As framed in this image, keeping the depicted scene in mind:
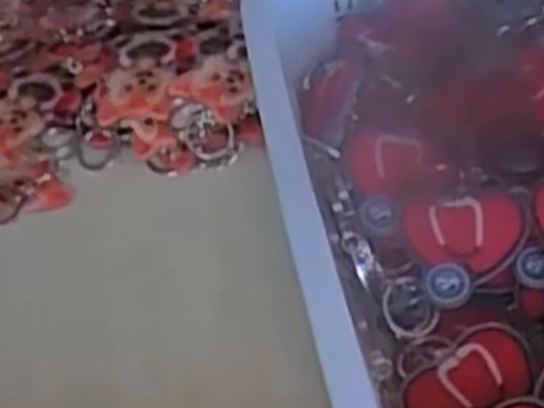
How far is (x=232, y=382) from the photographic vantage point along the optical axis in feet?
1.368

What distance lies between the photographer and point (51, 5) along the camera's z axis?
2.008 feet

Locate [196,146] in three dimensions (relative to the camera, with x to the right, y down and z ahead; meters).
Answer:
(-0.039, -0.029, 0.517)

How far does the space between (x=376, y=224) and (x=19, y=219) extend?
0.591 ft

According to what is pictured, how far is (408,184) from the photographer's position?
44.7 cm

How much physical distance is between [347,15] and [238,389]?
0.691ft

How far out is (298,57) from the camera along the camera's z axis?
52.0 centimetres

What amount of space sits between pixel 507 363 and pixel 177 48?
0.809 ft

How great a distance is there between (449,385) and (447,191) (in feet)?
0.275

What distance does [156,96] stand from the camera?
52.2 cm

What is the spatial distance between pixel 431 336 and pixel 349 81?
0.431 ft

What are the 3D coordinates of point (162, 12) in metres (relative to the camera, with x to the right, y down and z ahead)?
(-0.062, -0.108, 0.569)

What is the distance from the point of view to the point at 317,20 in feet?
1.707

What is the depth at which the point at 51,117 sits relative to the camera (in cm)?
54.2

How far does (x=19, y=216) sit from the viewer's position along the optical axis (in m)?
0.504

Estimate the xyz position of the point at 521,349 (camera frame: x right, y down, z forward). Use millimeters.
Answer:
(95, 55, 394)

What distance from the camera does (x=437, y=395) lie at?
394 mm

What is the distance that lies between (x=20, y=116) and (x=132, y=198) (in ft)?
0.289
